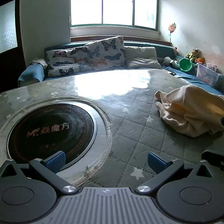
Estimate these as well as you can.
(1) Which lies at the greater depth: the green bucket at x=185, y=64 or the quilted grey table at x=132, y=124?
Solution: green bucket
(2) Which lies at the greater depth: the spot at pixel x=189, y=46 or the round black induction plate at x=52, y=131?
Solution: spot at pixel x=189, y=46
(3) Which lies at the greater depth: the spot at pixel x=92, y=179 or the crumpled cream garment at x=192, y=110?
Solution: crumpled cream garment at x=192, y=110
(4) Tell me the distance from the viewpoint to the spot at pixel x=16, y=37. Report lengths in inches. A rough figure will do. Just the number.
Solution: 52
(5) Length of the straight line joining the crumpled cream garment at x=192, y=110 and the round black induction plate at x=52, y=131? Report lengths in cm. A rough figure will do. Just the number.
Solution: 33
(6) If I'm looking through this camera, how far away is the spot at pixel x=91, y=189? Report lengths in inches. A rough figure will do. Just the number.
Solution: 2
